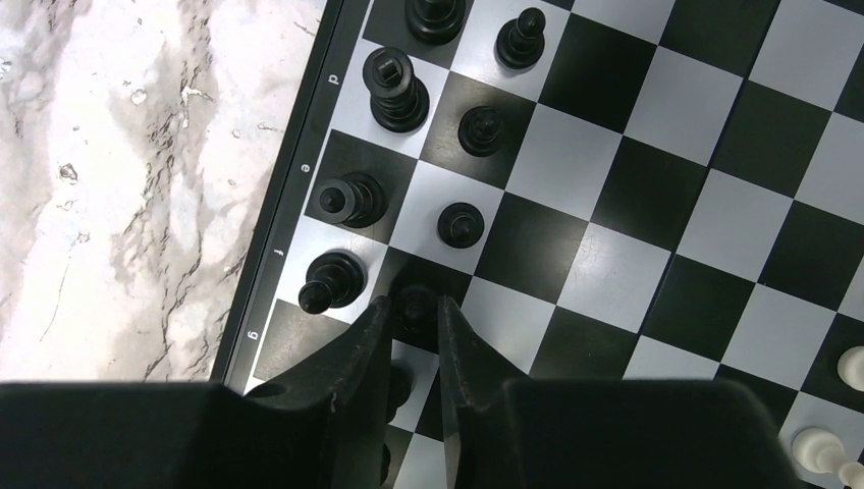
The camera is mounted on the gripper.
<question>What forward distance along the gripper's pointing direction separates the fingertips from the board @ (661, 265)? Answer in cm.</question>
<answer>1.4 cm ahead.</answer>
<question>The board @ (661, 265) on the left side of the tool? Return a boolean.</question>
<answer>False</answer>
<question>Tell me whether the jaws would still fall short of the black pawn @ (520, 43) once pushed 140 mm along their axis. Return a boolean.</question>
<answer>False</answer>
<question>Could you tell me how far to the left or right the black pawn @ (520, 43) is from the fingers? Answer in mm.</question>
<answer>About 34 mm right.</answer>
